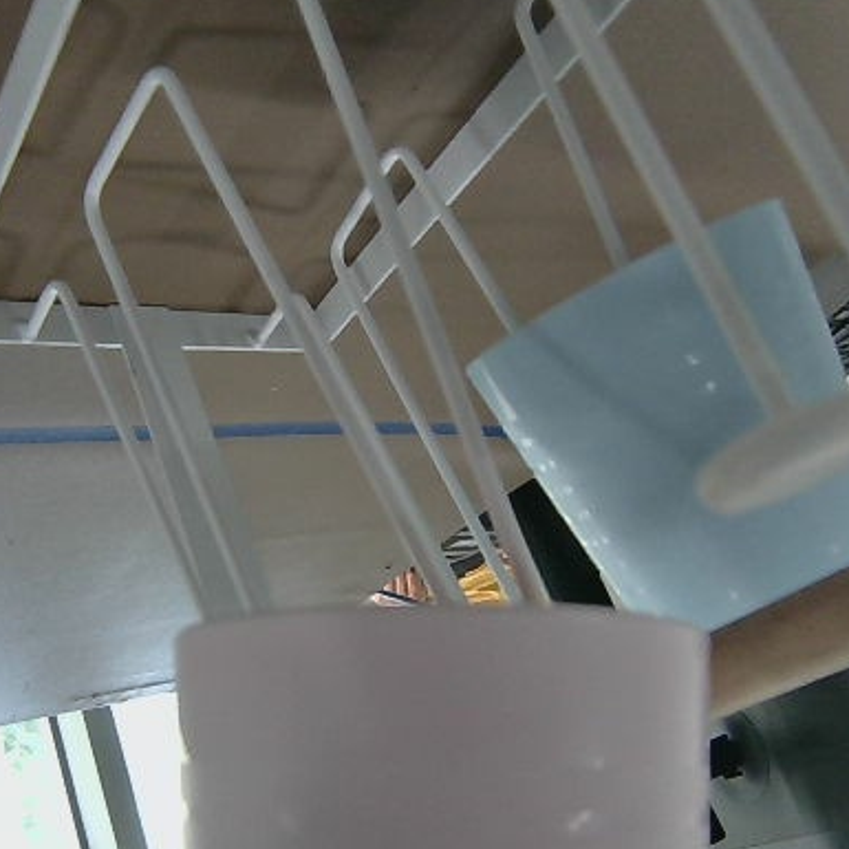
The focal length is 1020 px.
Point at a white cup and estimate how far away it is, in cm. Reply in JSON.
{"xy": [450, 801], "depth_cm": 9.0}
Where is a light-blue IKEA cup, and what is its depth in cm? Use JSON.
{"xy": [620, 391], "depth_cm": 20.3}
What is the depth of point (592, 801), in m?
0.093
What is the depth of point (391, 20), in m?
0.243
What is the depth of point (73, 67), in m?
0.225
